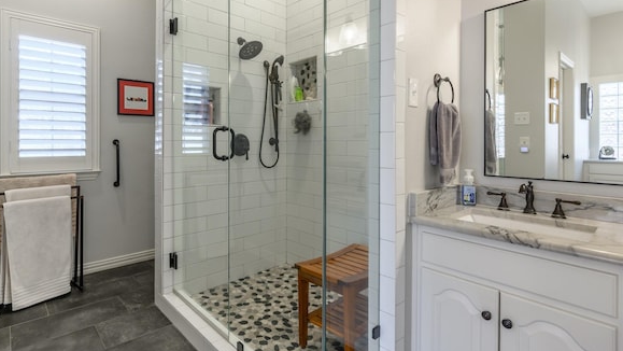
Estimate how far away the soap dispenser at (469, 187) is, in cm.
180.8
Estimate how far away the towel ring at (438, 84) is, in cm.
171.9
